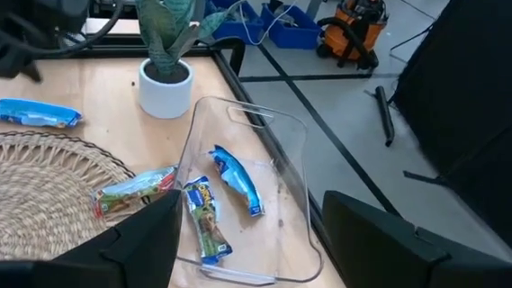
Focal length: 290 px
L/R of the potted plant w.r.t. gripper: left
lens-to-blue bar seen at [238, 183] distance: 0.425 m
fingertips to the brownish-green bar seen at [135, 194]: 0.297 m
fingertip plane to the potted plant: 0.404 m
